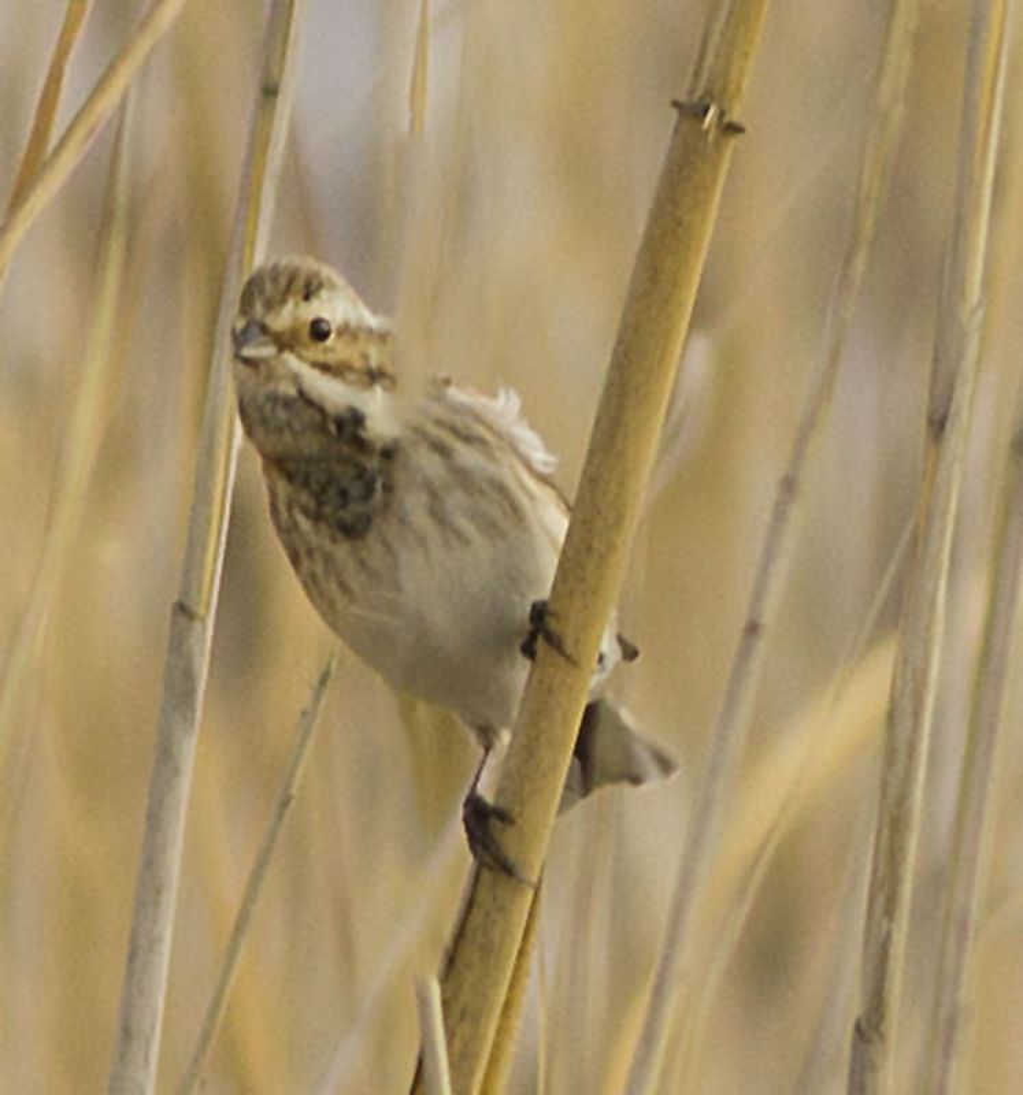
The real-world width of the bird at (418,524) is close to 51 mm.
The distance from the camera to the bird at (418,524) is 559 mm.
